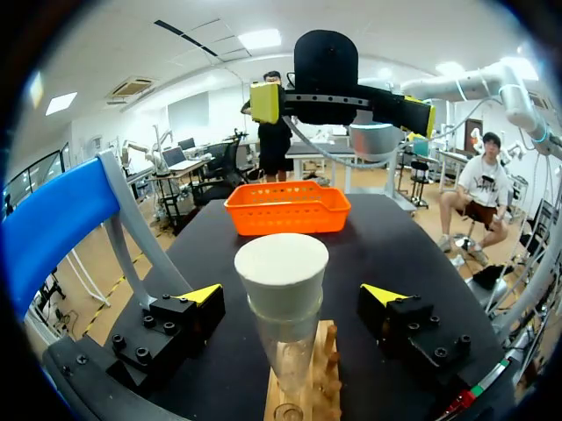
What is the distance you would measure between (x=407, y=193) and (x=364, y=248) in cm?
290.9

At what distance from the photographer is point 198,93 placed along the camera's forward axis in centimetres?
413.6

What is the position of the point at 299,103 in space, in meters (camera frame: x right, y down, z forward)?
(0.010, -0.111, 0.155)

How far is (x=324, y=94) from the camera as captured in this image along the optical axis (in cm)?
14.8

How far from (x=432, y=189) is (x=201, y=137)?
6.127 meters

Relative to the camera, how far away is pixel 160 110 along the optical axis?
4.186 meters

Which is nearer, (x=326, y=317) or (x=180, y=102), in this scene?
(x=326, y=317)

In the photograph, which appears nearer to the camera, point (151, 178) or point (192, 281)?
point (192, 281)

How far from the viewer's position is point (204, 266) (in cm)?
35.8

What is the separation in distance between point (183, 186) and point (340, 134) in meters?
3.985

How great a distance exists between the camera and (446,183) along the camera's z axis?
3.111 m

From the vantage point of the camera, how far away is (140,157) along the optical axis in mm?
3642

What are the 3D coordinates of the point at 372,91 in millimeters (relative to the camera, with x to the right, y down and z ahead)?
(83, -128, 141)

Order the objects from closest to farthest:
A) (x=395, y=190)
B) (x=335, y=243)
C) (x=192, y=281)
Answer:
(x=192, y=281)
(x=335, y=243)
(x=395, y=190)

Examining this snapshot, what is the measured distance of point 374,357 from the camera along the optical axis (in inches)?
6.87

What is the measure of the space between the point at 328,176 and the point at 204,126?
404.2cm

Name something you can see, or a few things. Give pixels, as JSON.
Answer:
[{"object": "clear glass test tube", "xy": [283, 350]}, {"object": "white tapered stopper", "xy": [281, 273]}]

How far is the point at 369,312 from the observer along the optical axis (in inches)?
3.32
